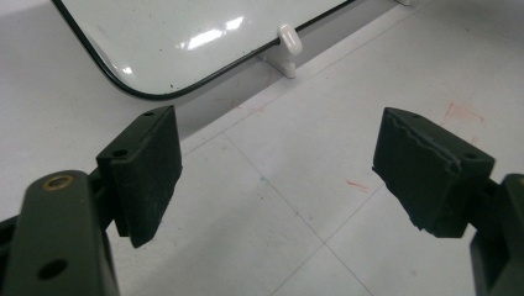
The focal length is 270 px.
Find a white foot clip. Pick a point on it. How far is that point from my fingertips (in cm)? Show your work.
Where the fingertips would meet: at (273, 136), depth ≈ 10.8 cm
White foot clip: at (277, 56), depth ≈ 19.9 cm
Ahead = object depth - fingertip depth = 19.9 - 10.8 = 9.1 cm
Right of the fingertips ≈ 0.7 cm
Down from the fingertips ≈ -6.4 cm
Distance = √(ahead² + right² + down²) = √(9.1² + 0.7² + (-6.4)²) = 11.1 cm
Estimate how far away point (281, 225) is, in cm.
14.9
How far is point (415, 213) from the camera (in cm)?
8.5
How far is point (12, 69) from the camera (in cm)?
19.9
